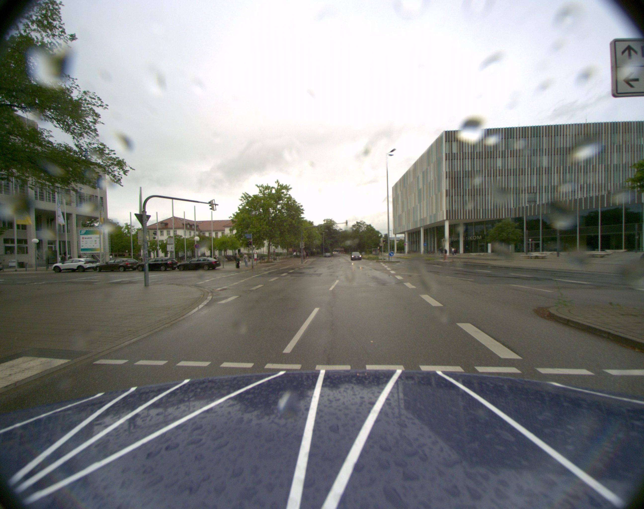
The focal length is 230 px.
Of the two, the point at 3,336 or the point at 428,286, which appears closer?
the point at 3,336

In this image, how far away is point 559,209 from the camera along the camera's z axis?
144 ft

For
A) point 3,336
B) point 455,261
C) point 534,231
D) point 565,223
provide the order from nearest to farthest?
1. point 3,336
2. point 455,261
3. point 565,223
4. point 534,231

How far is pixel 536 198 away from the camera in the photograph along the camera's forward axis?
165ft

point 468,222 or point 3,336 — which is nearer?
point 3,336

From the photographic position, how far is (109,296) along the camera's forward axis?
969 centimetres

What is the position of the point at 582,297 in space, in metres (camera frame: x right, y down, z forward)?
(7.97, 1.23, 6.97)

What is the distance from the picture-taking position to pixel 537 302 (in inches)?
247

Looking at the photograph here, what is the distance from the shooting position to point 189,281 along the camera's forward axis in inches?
606

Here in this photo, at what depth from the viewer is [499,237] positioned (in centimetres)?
3553

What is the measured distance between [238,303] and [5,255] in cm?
5146

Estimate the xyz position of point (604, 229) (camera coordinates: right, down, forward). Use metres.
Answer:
(48.98, -4.86, 39.37)

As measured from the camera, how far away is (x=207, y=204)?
56.2 feet

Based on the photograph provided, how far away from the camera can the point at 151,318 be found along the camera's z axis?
6.34 meters

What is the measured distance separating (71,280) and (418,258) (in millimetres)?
43231

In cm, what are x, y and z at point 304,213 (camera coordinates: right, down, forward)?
(-285, -677, 3511)

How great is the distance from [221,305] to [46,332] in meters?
3.93

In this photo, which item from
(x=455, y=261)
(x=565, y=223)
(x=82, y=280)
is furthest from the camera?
(x=565, y=223)

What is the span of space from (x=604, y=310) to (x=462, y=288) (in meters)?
3.63

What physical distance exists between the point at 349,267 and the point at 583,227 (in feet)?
161

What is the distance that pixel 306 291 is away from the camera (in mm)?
9940

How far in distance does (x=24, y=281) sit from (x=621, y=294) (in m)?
34.2

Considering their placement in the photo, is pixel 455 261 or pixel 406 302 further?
pixel 455 261
